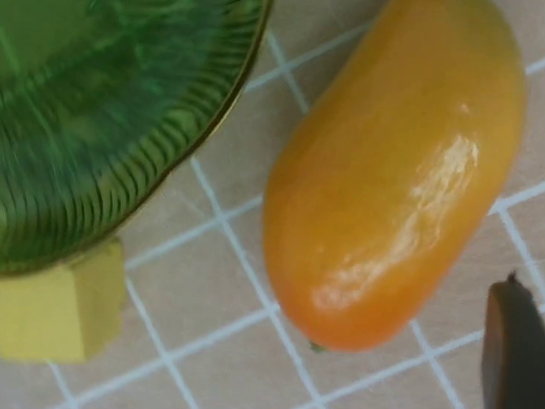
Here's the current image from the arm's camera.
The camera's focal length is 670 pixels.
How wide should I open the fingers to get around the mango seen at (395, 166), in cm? 6.3
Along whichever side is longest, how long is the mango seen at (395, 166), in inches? 4.5
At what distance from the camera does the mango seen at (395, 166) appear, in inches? 7.8
